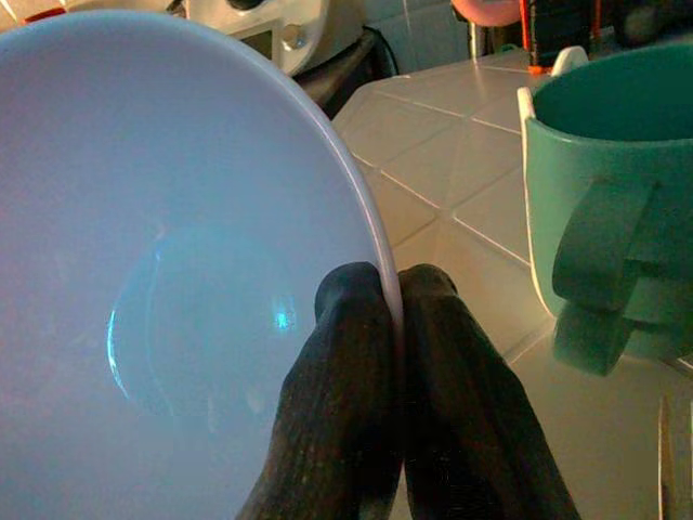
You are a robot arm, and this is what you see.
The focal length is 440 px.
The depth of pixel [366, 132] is 18.2 in.
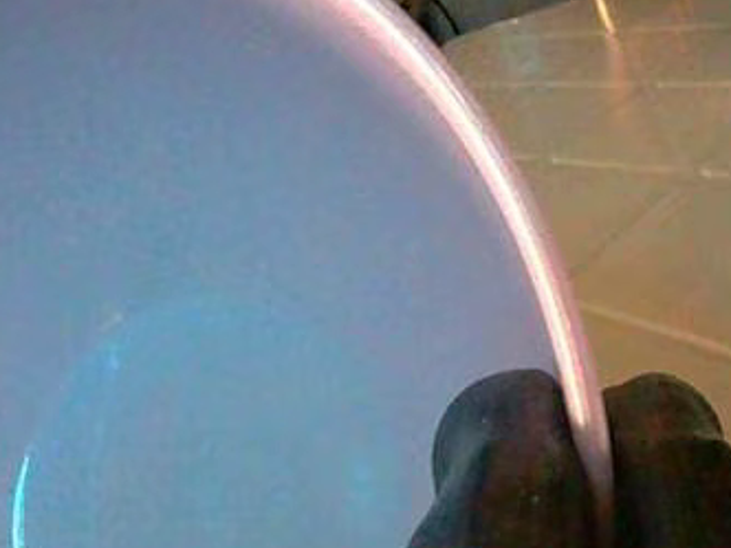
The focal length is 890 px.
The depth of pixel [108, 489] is 5.7 in.
